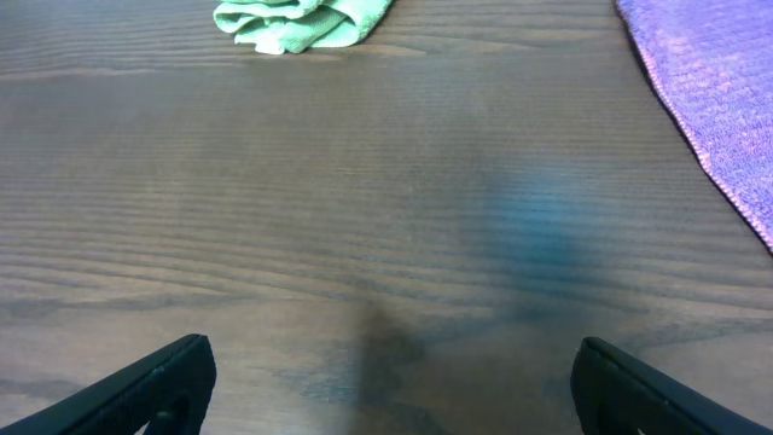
Q1. Should the robot shift its gripper right or left to close the space between the gripper and the green cloth seen at [291, 25]?
1. left 2. right
A1. 1

Q2. Hey, can you tell whether the gripper is left or right of the purple cloth seen at [702, 38] in this picture?
1. right 2. left
A2. 2

Q3. Can you tell me whether moving the gripper 40 cm forward would bring its fingertips beyond the purple cloth seen at [702, 38]?
1. No 2. Yes
A3. 2

Q4. As seen in this image, should the gripper go down or up to get clear of the green cloth seen at [291, 25]?
1. down 2. up
A4. 1

